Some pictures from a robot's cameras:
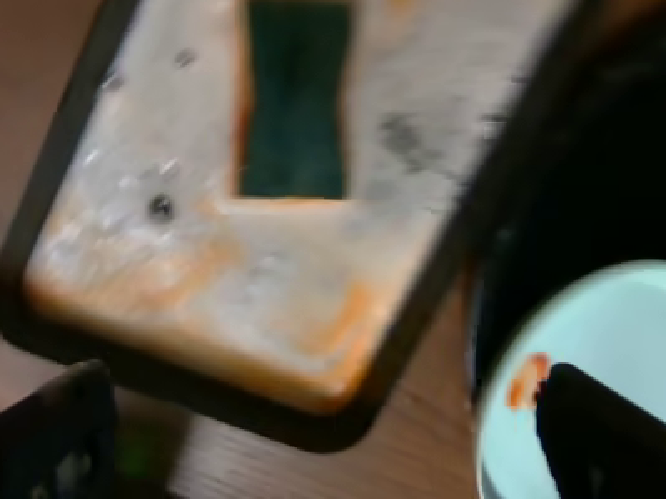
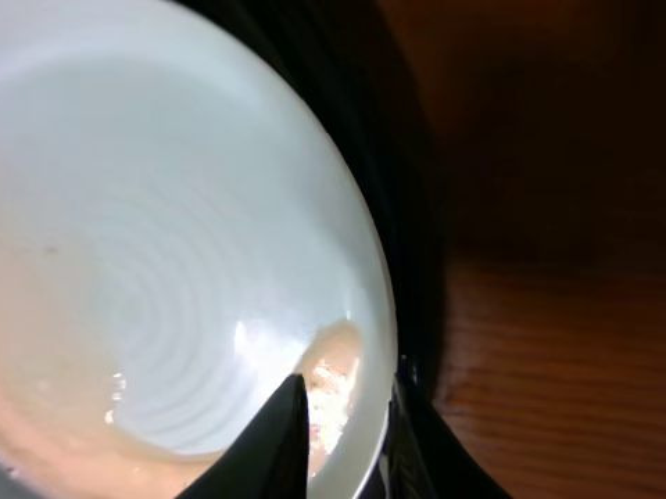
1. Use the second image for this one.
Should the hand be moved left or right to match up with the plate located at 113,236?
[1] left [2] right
[1]
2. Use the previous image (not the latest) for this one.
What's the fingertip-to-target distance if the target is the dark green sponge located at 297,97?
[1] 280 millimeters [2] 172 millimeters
[2]
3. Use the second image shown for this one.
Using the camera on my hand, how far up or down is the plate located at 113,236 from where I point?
up: 12 millimeters
